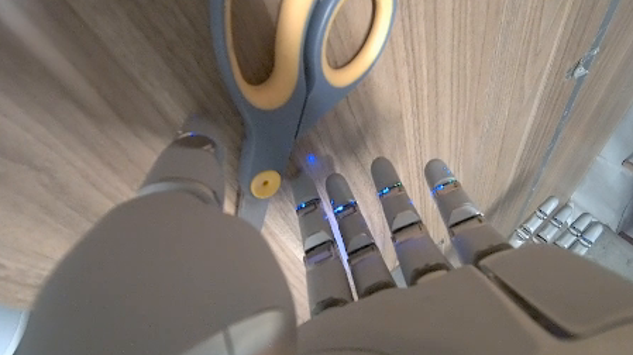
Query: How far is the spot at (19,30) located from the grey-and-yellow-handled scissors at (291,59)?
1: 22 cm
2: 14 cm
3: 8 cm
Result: 3
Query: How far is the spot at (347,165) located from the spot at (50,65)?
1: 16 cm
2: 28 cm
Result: 1
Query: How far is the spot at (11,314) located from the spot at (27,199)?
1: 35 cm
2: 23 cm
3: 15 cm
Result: 1
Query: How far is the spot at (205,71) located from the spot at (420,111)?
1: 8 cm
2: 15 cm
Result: 2
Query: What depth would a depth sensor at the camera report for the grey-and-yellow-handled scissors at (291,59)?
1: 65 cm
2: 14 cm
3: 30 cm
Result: 2
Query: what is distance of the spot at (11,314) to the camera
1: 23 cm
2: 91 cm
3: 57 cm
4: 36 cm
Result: 4
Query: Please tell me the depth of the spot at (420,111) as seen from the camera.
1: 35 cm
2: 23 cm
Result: 2
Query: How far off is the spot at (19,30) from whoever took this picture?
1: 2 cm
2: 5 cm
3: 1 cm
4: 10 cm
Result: 4
